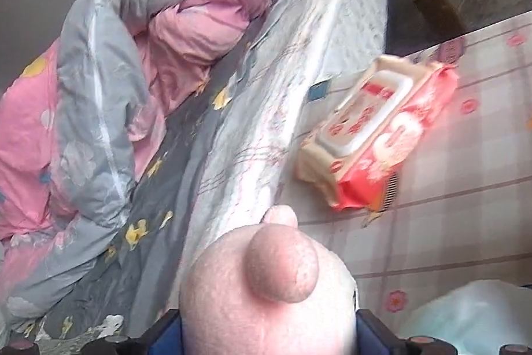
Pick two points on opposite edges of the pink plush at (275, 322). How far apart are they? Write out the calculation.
True span ≈ 4.8 cm
Edge pixels: (183, 327), (354, 318)
Span in the image = √((354 - 183)² + (327 - 318)²) = 171 px
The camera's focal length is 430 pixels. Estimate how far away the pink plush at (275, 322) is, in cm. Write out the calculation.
Depth = focal length · true span / span in the image = 430 · 4.8 / 171 = 12.1 cm
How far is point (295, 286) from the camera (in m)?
0.105
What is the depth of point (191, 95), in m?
1.097
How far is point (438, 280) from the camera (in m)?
0.344
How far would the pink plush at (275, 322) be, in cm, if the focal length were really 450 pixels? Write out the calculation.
Depth = focal length · true span / span in the image = 450 · 4.8 / 171 = 12.6 cm
